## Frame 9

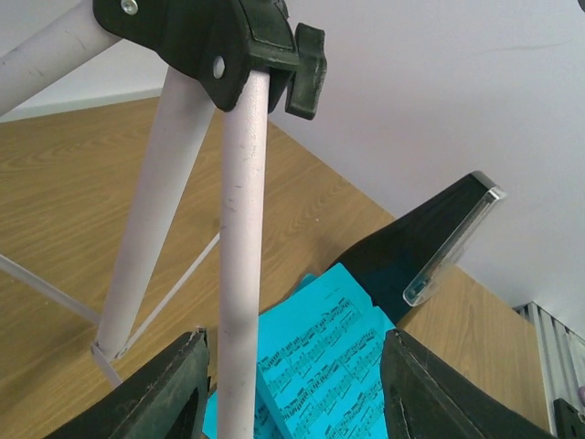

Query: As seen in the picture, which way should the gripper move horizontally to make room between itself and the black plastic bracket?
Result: right
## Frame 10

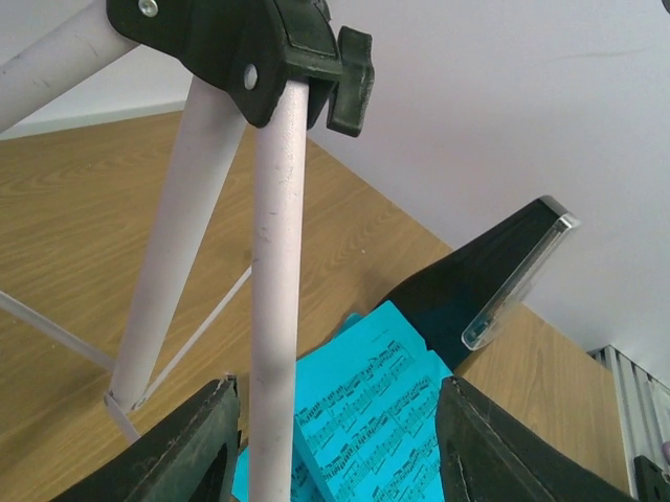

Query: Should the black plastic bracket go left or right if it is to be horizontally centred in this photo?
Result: right
